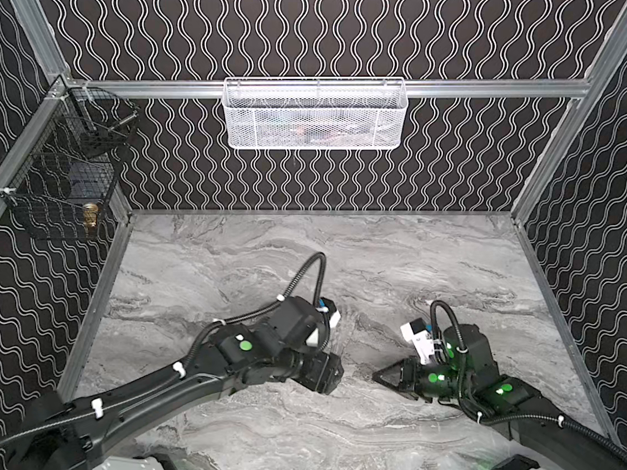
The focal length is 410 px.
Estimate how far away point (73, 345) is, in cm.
100.8
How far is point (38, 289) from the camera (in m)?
0.857
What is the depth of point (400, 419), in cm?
85.7
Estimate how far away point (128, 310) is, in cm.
101.8
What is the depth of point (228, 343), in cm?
55.2
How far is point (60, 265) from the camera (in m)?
0.959
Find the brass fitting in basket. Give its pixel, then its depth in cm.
(90, 209), 82.4 cm
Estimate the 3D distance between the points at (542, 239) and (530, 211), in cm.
11.4
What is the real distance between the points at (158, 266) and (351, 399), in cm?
59.6
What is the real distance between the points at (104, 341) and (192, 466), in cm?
36.5
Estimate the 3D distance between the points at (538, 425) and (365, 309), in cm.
50.0
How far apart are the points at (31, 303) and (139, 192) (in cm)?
46.5
